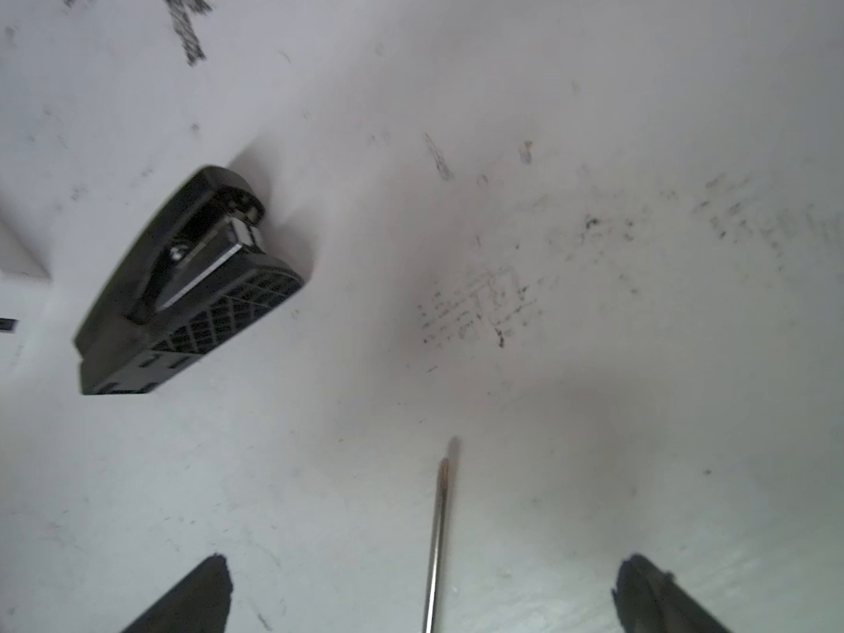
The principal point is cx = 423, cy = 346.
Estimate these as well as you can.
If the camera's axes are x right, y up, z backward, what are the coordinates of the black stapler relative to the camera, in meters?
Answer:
(-0.093, 0.024, -0.159)
